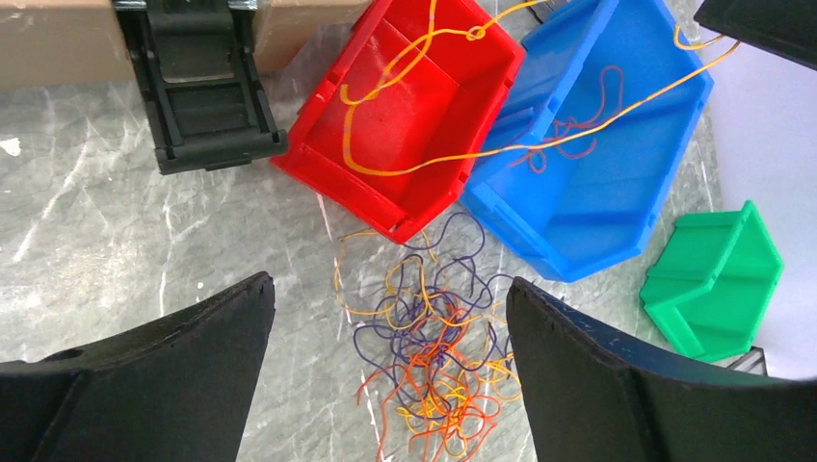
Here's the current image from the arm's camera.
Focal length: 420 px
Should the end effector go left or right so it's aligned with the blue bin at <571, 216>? right
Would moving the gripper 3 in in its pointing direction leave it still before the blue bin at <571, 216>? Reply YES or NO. YES
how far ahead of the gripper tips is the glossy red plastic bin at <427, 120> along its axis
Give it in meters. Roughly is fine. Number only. 0.24
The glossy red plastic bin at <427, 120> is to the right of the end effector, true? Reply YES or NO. YES
